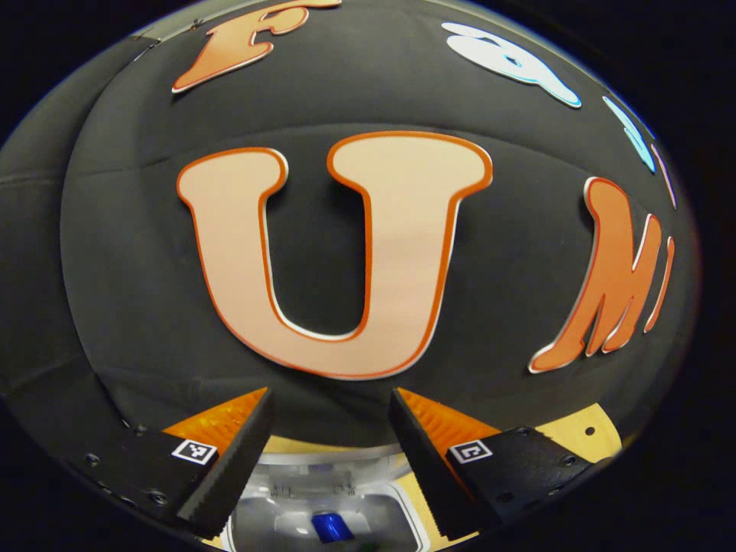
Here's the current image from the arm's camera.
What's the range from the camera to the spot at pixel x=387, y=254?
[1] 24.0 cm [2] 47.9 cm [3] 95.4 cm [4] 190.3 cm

1

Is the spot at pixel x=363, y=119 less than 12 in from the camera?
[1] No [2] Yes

2

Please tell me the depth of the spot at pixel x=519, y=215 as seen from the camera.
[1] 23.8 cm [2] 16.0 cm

1

